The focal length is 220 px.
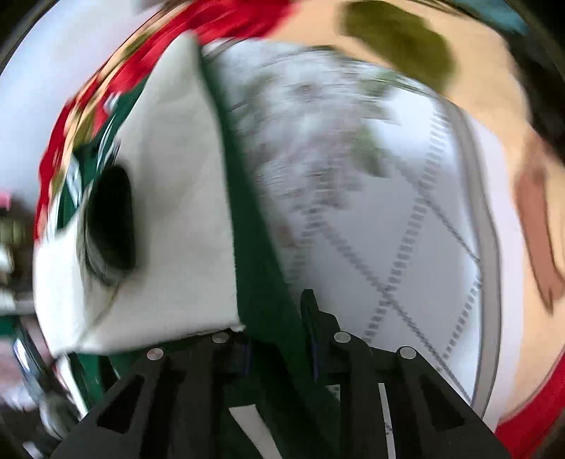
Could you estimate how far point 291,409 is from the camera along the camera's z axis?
0.254ft

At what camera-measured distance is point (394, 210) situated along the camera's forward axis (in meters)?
0.107

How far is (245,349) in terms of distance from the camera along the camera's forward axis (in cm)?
7.5

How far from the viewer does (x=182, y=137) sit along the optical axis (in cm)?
13.5

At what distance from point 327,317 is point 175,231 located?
9.7 cm

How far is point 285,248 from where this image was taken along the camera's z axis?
0.409 feet

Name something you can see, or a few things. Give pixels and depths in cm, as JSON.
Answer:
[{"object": "jacket", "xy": [261, 282], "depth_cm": 10.1}]

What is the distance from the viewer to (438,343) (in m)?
0.090

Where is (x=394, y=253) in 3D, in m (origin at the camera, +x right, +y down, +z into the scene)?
(0.059, 0.009, 0.105)

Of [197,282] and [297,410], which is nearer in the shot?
[297,410]

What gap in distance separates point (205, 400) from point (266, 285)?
0.204 feet

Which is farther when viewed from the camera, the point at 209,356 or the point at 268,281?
the point at 268,281

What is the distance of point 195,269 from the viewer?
0.108 m

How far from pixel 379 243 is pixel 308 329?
5.9cm

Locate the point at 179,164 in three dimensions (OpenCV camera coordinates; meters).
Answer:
(-0.072, -0.049, 0.130)

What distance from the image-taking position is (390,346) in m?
0.098

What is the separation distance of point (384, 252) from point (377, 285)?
0.018 metres
